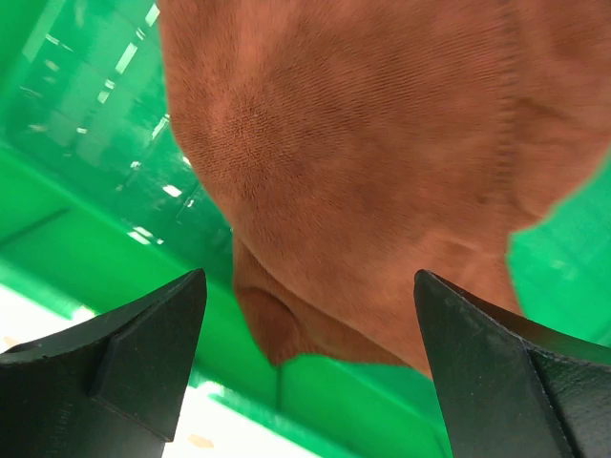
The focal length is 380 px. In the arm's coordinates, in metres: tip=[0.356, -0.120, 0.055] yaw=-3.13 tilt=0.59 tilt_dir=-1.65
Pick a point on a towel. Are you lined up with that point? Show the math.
Towel: at (372, 142)
Spot straight below the gripper: (306, 256)
Offset right in the image ≈ 0.028 m
Offset up in the image ≈ 0.053 m
Image right, in the arm's axes = (cos(yaw), sin(yaw)) = (cos(-3.13), sin(-3.13)) = (-1.000, -0.012)
Image up, in the arm's axes = (-sin(yaw), cos(yaw)) = (0.012, -1.000)
Move = offset right × image right + offset up × image up = 0.028 × (-1.000, -0.012) + 0.053 × (0.012, -1.000) = (-0.027, -0.053) m
Target = tip + move = (0.356, -0.120) + (-0.027, -0.053) = (0.329, -0.173) m
Length of the move = √((-0.027)² + (-0.053)²) = 0.059 m
Lined up (within 0.02 m)? 0.059 ≥ 0.02, so no
